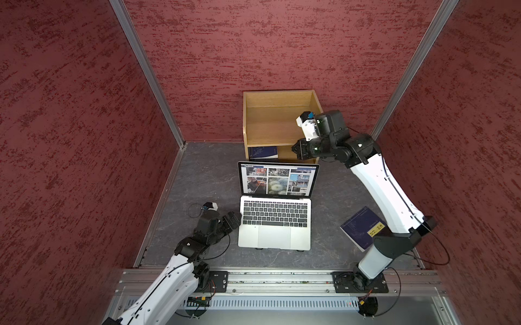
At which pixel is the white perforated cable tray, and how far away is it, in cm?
(214, 302), 71.9 cm
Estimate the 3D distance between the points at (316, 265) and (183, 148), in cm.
99.2
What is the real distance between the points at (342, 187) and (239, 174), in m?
0.580
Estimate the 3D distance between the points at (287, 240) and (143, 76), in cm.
97.6
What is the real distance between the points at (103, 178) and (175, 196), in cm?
35.6
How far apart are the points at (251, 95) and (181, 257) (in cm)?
68.1
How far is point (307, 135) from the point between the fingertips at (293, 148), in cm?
10.9
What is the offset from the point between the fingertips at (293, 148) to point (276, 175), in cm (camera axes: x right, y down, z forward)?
-5.7, 10.1, 5.5
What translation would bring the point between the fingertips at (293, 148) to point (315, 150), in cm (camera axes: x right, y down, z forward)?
4.9, 1.4, -13.0
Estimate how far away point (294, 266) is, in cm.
79.5
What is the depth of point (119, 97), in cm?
74.7
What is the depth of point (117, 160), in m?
0.736
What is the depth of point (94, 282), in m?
0.648
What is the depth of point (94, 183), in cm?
63.9
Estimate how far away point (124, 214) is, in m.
0.777
